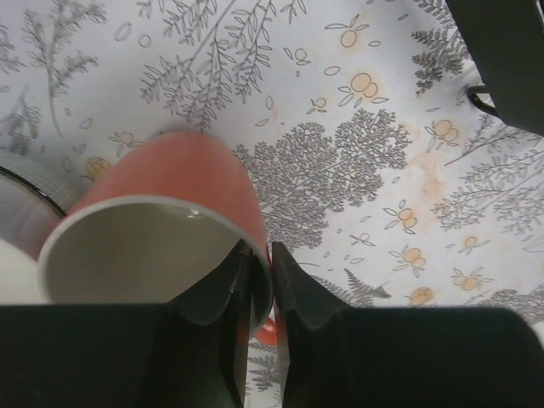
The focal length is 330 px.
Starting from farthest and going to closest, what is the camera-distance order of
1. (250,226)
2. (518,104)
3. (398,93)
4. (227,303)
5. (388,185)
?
1. (388,185)
2. (398,93)
3. (518,104)
4. (250,226)
5. (227,303)

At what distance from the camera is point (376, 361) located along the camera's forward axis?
0.097ft

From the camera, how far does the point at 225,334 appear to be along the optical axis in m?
0.060

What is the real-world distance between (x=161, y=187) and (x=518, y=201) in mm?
239

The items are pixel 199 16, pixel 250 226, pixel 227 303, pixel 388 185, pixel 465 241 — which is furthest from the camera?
pixel 465 241

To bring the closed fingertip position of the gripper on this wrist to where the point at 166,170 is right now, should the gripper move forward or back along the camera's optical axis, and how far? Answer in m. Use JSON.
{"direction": "back", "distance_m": 0.027}

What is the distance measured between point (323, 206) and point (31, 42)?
0.189 metres

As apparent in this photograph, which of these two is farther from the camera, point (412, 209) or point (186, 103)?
point (412, 209)

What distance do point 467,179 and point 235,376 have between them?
205 mm

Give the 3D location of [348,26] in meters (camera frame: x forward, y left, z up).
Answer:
(0.173, -0.044, 0.094)

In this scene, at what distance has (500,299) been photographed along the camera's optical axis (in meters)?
0.270

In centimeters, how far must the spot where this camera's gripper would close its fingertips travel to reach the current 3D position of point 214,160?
4.5

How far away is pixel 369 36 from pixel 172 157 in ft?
0.405

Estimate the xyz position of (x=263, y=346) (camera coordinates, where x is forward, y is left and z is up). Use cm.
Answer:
(28.5, 0.1, -11.9)

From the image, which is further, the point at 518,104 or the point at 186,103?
the point at 186,103

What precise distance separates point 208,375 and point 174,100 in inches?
6.46

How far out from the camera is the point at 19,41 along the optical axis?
0.171 metres

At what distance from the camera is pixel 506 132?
0.203m

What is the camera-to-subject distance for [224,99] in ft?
0.618

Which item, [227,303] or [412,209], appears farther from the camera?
[412,209]

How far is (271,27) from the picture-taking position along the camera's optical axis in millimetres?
172

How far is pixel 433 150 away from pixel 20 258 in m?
0.221

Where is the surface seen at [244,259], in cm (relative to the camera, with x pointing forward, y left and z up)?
(11.6, 0.7, -1.8)

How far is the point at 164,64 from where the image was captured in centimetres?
17.9

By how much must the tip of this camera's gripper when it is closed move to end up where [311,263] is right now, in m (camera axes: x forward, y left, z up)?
(0.096, -0.035, -0.023)

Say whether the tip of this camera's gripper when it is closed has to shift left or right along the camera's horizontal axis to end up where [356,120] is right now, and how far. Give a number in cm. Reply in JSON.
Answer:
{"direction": "right", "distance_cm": 5.5}

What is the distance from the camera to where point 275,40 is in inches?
6.89
